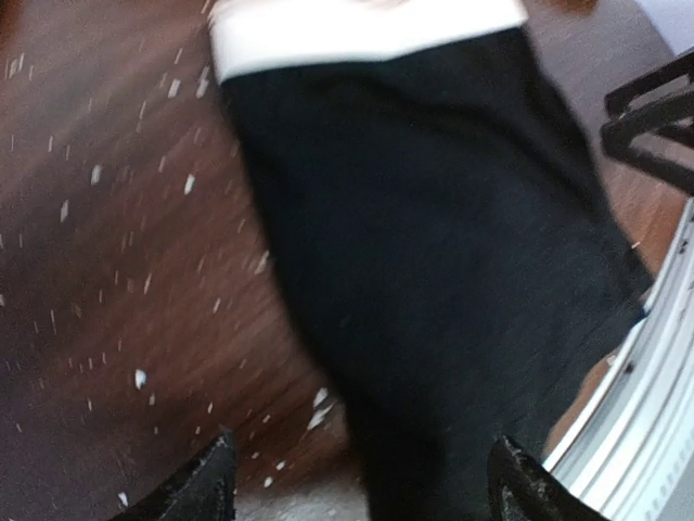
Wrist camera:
Work out how far left or right the white waistband is from the claw. Reply in plain English.
=> About 4.4 centimetres left, I think.
Approach-axis distance from fingertips to the white waistband, please. Reply in plain English.
=> Approximately 9.5 centimetres.
Find how much the white waistband is above or below the end effector axis, per the wrist camera. Reply in plain English.
=> Should be 12.3 centimetres up.
